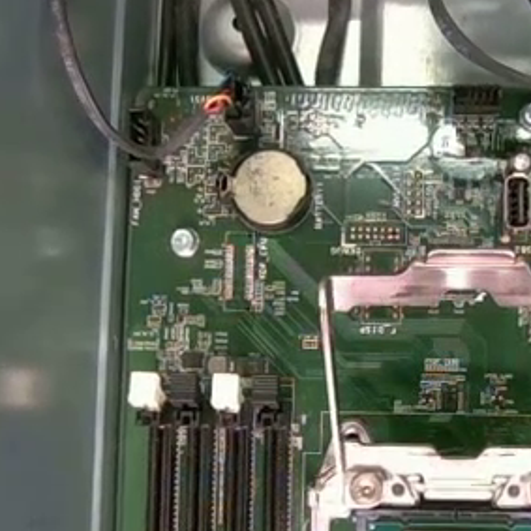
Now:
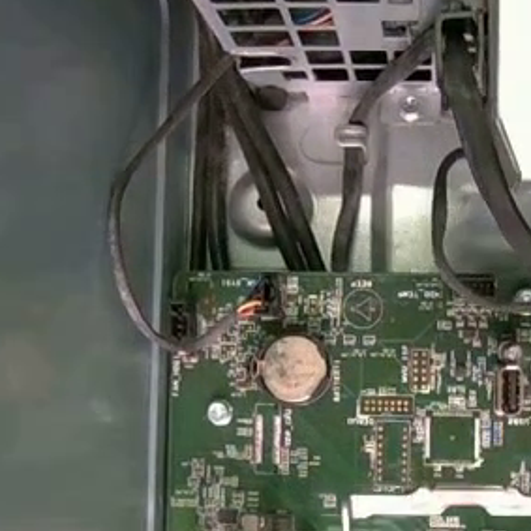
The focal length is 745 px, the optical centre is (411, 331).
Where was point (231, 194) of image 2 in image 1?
[204, 18]
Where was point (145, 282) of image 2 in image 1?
[100, 82]
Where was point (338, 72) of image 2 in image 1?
out of view
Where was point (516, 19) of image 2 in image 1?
out of view
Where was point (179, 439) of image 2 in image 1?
[138, 274]
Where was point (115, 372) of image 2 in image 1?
[59, 162]
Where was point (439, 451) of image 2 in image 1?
hidden
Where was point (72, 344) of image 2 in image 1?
[0, 90]
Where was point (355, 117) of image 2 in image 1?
out of view
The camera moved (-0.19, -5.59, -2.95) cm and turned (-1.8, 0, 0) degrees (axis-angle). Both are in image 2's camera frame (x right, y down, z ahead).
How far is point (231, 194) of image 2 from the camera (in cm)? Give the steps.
Match in image 1: (204, 18)
Lens distortion: small
Without the rotation = (204, 18) rotated by (1.8, 0, 0) degrees = (201, -10)
Shift in y = -10 - 194 = -204 px
Pixels from centre = -10 - 331 = -341 px
Depth = (focal length * move down - pixels from centre * move ahead) / shift = (745 * (-5.59) - (-341) * (-2.95)) / (-204) = (-4164.55 - 1005.95) / (-204) = -5170.5 / (-204) = 25.3 cm
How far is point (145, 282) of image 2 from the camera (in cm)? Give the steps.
Match in image 1: (100, 82)
Lens distortion: small
Without the rotation = (100, 82) rotated by (1.8, 0, 0) degrees = (97, 56)
Shift in y = 56 - 282 = -226 px
Pixels from centre = 56 - 331 = -275 px
Depth = (focal length * move down - pixels from centre * move ahead) / shift = (745 * (-5.59) - (-275) * (-2.95)) / (-226) = (-4164.55 - 811.25) / (-226) = -4975.8 / (-226) = 22.0 cm
